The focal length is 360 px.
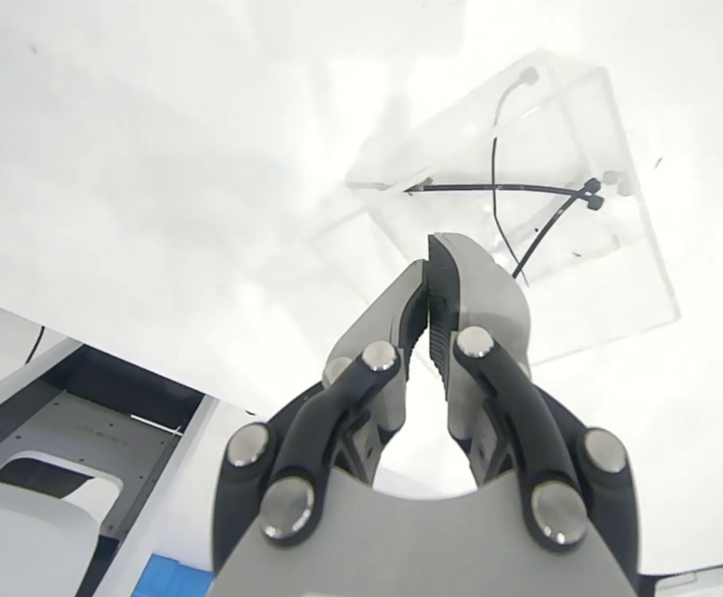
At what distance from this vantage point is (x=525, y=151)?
0.118m

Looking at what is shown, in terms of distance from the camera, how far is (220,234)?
0.568 feet

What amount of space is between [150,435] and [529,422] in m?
0.762

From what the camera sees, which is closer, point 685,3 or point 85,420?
point 685,3

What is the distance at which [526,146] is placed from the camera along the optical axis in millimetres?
117

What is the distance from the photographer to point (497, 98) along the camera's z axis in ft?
0.357

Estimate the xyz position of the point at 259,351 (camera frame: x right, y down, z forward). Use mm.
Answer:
(-56, 29, 227)

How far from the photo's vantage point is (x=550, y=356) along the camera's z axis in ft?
0.617

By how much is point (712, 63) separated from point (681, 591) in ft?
7.637

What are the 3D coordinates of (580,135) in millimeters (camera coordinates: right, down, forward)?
(79, -59, 110)

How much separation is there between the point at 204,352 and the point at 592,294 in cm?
21.9

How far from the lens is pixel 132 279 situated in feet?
0.669

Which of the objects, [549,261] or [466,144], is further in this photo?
[549,261]

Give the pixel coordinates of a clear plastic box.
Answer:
[595, 310]

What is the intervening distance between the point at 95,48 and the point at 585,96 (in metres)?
0.166

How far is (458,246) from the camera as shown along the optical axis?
10.6 cm

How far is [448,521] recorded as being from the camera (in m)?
0.062

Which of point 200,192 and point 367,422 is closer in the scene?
point 367,422
